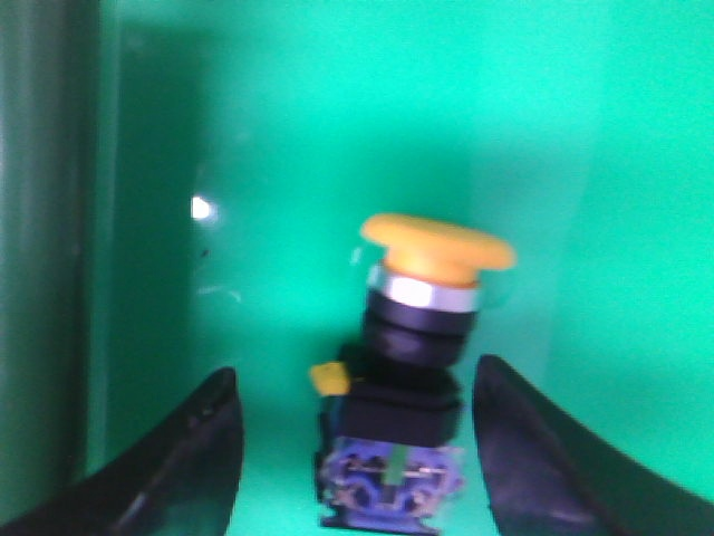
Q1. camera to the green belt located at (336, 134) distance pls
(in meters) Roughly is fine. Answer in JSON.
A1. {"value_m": 0.13}

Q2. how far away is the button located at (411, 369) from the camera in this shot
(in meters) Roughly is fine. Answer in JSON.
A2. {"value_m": 0.12}

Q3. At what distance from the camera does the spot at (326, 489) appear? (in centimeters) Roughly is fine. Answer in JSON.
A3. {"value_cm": 12}

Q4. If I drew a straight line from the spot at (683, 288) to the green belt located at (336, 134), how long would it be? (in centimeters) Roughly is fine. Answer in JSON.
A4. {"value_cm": 10}

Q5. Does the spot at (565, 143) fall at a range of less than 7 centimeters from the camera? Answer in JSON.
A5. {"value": false}

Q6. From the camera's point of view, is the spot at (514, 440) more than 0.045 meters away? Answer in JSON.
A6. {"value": true}

